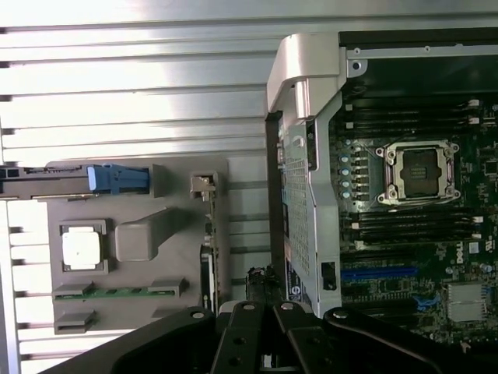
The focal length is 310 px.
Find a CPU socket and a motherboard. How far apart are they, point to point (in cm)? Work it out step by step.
CPU socket: pixel (419, 174), depth ≈ 36.2 cm
Motherboard: pixel (414, 160), depth ≈ 36.2 cm
Gap in the image plane ≈ 1.9 cm
Depth gap = 36.2 - 36.2 = 0.0 cm
Total distance = √(gap in the image plane² + depth gap²) = √(1.9² + 0.0²) = 1.9 cm
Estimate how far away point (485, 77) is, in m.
0.295
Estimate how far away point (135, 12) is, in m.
0.367
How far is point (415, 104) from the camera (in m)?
0.358
